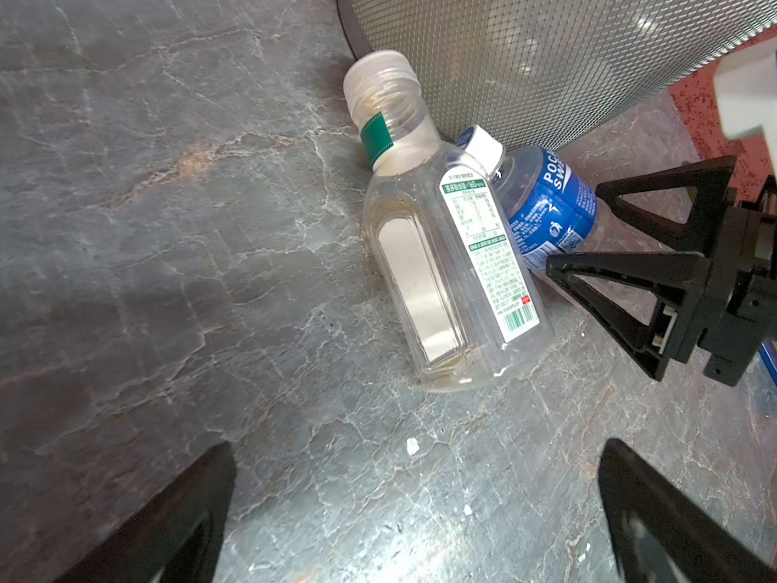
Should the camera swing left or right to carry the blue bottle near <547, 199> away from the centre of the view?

left

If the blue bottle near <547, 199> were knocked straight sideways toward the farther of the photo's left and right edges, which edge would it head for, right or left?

left

